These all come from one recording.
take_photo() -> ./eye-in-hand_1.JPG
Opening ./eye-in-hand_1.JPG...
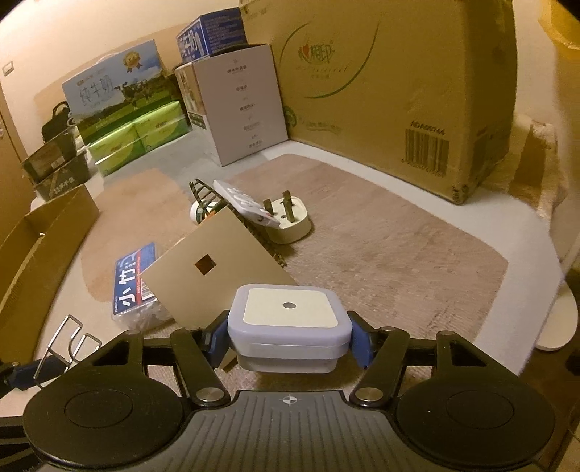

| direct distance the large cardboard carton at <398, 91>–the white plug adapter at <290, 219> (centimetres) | 18.1 |
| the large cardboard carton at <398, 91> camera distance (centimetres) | 23.4 |
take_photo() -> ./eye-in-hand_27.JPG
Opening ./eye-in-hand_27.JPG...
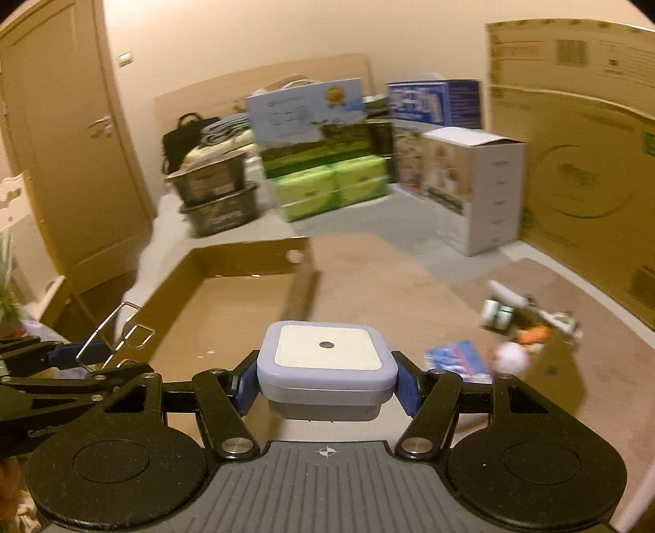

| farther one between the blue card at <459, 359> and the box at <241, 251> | box |
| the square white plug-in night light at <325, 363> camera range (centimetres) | 11.0 |
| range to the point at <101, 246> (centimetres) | 161.9 |
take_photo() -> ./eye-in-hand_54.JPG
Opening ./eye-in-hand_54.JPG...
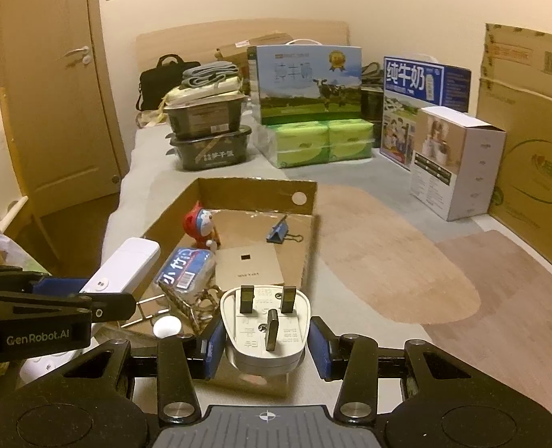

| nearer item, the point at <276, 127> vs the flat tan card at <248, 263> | flat tan card at <248, 263> |
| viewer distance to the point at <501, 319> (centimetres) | 29.9 |
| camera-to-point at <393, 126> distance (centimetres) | 71.5 |
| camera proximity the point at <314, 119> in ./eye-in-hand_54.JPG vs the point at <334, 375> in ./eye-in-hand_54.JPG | point at <334, 375> in ./eye-in-hand_54.JPG |
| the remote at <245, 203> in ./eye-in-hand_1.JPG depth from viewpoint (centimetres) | 23.1 |
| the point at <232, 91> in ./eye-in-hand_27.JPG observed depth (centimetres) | 141.3 |
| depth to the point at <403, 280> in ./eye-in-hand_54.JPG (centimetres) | 37.7 |
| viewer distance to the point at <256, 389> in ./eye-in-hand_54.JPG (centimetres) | 24.4 |
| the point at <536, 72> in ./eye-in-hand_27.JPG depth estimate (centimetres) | 29.7 |
